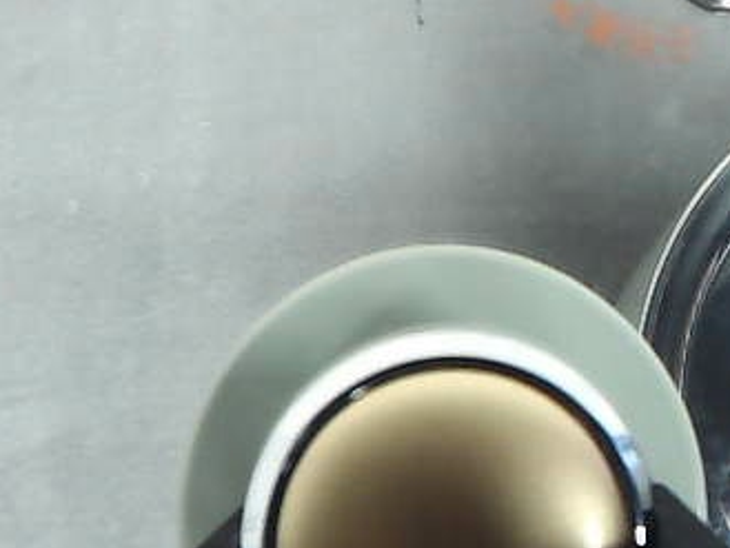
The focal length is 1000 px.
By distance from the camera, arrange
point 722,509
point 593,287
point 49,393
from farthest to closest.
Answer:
point 49,393
point 593,287
point 722,509

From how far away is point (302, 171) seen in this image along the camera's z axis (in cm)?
49.4

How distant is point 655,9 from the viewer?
48.3cm

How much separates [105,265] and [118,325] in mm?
31

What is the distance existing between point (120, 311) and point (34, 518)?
10.0 cm

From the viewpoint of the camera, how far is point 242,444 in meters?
0.127

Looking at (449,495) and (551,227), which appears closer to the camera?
(449,495)

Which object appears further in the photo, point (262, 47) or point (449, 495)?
point (262, 47)

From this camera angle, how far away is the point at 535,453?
0.104 metres

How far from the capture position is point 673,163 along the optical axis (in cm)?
46.3

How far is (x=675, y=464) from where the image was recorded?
0.126 metres

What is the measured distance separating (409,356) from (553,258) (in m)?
0.366

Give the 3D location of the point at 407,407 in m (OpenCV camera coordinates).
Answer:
(0.004, 0.014, 0.105)

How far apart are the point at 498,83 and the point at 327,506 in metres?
0.407

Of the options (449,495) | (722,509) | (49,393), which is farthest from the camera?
(49,393)

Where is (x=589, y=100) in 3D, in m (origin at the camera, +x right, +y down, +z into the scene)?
(0.108, -0.084, 0.478)

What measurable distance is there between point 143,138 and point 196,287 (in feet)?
0.271

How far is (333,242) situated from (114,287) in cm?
10.7

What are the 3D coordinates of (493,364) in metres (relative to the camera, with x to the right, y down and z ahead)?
(0.014, 0.010, 0.106)

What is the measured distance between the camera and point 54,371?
19.27 inches

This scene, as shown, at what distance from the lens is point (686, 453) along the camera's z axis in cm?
12.7

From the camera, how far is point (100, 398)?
483mm

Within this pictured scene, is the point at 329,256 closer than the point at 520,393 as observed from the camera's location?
No
